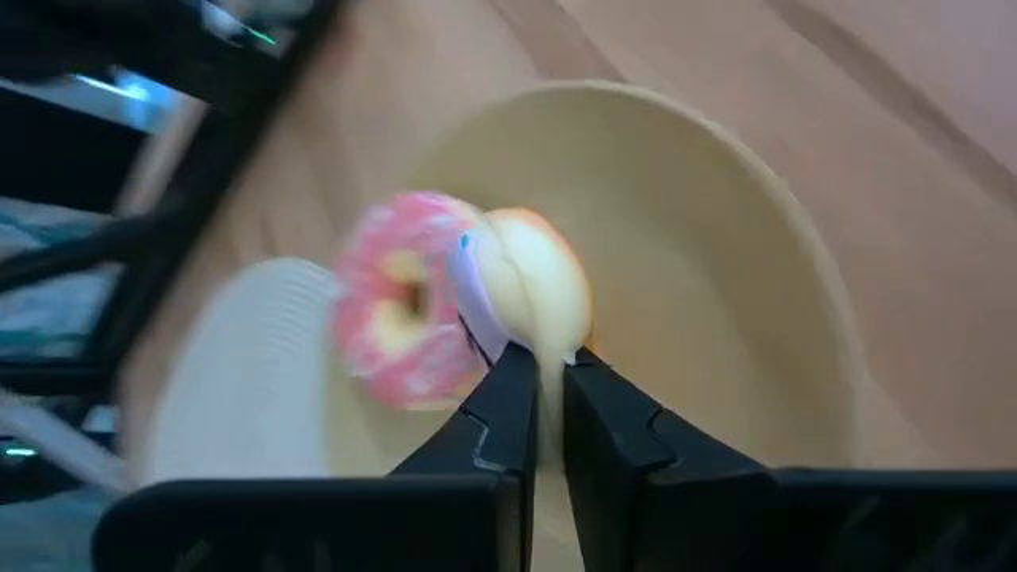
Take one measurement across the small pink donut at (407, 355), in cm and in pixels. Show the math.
Physical size: about 8.0 cm
Opposite edges: (405, 194), (407, 407)
Apparent size = sqrt((407 - 405)^2 + (407 - 194)^2) = 213 px
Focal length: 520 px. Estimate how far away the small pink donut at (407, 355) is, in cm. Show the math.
Distance from the camera = focal length * physical size / apparent size = 520 * 8.0 / 213 = 19.5 cm
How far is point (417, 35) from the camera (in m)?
0.27
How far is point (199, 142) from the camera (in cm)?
39.0
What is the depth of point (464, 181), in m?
0.20
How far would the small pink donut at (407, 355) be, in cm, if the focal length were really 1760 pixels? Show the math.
Distance from the camera = focal length * physical size / apparent size = 1760 * 8.0 / 213 = 66.1 cm
